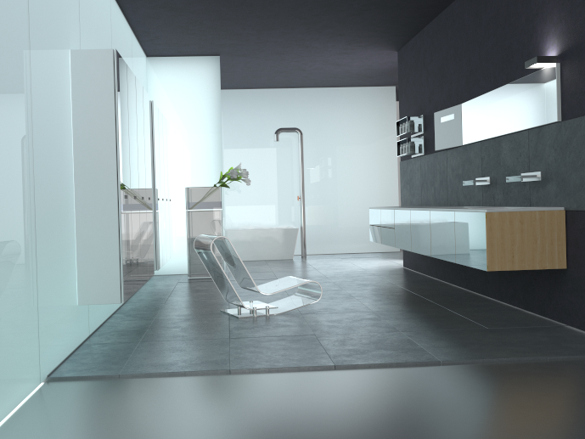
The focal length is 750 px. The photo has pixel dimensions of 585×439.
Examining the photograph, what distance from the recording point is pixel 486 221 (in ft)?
22.4

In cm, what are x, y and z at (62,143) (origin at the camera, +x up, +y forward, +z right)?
(62, 605, -187)

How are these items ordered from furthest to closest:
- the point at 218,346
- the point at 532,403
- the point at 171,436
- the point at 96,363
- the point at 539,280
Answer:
the point at 539,280
the point at 218,346
the point at 96,363
the point at 532,403
the point at 171,436

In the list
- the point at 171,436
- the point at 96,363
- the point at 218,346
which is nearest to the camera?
the point at 171,436

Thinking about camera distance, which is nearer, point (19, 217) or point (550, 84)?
point (19, 217)

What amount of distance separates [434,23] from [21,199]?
768cm

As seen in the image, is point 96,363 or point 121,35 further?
point 121,35

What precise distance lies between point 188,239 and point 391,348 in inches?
261

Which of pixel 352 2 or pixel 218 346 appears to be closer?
pixel 218 346

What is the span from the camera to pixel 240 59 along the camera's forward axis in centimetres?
1340

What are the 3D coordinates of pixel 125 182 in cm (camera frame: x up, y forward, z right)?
(33, 682, -153)

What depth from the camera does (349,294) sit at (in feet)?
31.8

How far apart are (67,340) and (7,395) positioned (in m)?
1.67

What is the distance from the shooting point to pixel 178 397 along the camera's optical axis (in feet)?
15.6

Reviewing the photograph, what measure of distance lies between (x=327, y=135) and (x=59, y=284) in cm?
1176

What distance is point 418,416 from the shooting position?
4.24m

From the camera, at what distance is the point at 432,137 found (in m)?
11.2

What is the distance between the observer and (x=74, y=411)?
4494 millimetres

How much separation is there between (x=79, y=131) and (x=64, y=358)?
194cm

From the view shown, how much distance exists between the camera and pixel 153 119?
9724 millimetres

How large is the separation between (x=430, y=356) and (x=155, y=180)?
5145 millimetres

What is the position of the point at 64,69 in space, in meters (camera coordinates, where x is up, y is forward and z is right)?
(1.26, 6.22, -1.90)

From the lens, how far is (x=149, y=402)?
4674 millimetres
